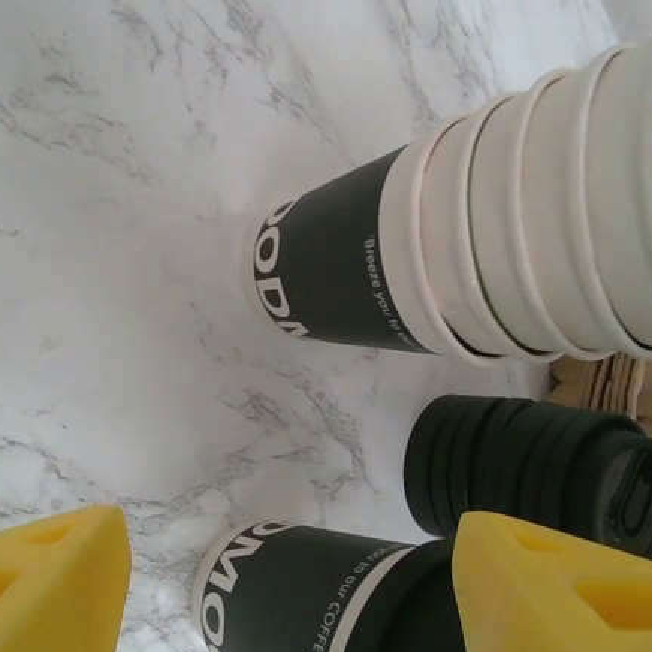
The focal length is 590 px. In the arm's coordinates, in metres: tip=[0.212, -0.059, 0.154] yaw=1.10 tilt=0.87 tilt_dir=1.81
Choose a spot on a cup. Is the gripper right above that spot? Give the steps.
Cup: pixel (313, 613)
Going straight down, the gripper lands at: (17, 441)
Offset right in the image: about 0.066 m
Offset up in the image: about -0.053 m
Image right, in the arm's axes = (cos(yaw), sin(yaw)) = (cos(1.10), sin(1.10)) = (0.454, 0.891)
Image up, in the arm's axes = (-sin(yaw), cos(yaw)) = (-0.891, 0.454)
Move = offset right * image right + offset up * image up = 0.066 * (0.454, 0.891) + (-0.053) * (-0.891, 0.454) = (0.077, 0.035) m
New position = tip + move = (0.212, -0.059) + (0.077, 0.035) = (0.289, -0.024) m
Length of the move = sqrt(0.077^2 + 0.035^2) = 0.085 m
Lined up (within 0.02 m)? 0.085 >= 0.02, so no
